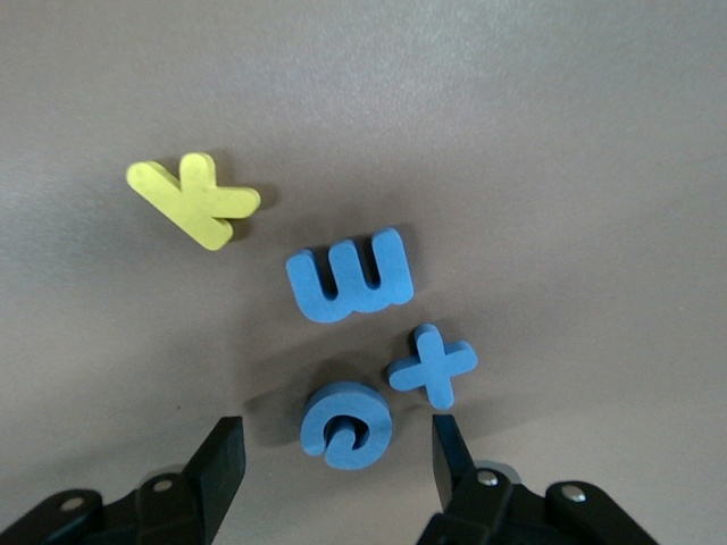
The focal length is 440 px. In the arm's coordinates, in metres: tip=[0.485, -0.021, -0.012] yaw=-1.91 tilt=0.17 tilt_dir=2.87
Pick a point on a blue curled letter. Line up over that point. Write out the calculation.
Blue curled letter: pixel (344, 405)
Where the gripper would land: (337, 434)
Error right in the picture ≈ 0.004 m
Error up in the picture ≈ 0.019 m
Picture right, in the arm's axes = (cos(yaw), sin(yaw)) = (cos(-1.91), sin(-1.91)) = (-0.333, -0.943)
Picture up, in the arm's axes = (-sin(yaw), cos(yaw)) = (0.943, -0.333)
Move = error right * picture right + error up * picture up = 0.004 * (-0.333, -0.943) + 0.019 * (0.943, -0.333) = (0.017, -0.010) m
Target = tip + move = (0.485, -0.021) + (0.017, -0.010) = (0.502, -0.031) m
Length of the move = sqrt(0.017^2 + (-0.010)^2) = 0.01972 m
Lined up before the move (within 0.02 m)? 0.01972 < 0.02, so yes
